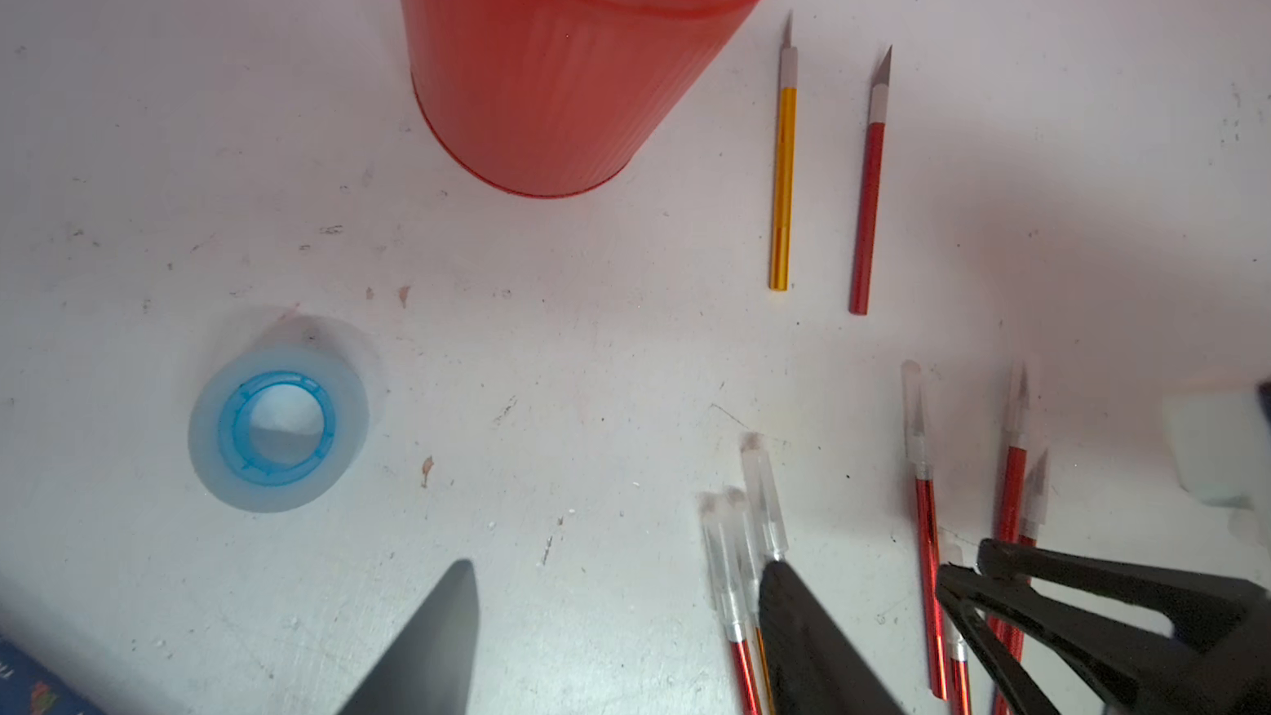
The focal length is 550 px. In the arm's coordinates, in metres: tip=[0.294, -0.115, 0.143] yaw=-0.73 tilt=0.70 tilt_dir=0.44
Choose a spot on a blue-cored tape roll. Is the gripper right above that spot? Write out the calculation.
Blue-cored tape roll: at (258, 471)
Going straight down, the gripper lands at: (515, 476)
Gap right in the image ≈ -0.086 m
Gap up in the image ≈ 0.008 m
Image right, in the arm's axes = (cos(yaw), sin(yaw)) = (cos(-0.73), sin(-0.73)) = (0.745, -0.667)
Image up, in the arm's axes = (-sin(yaw), cos(yaw)) = (0.667, 0.745)
Move = gap right × image right + gap up × image up = -0.086 × (0.745, -0.667) + 0.008 × (0.667, 0.745) = (-0.059, 0.063) m
New position = tip + move = (0.294, -0.115) + (-0.059, 0.063) = (0.235, -0.052) m
Length of the move = √((-0.059)² + 0.063²) = 0.086 m
Lined up (within 0.02 m)? 0.086 ≥ 0.02, so no
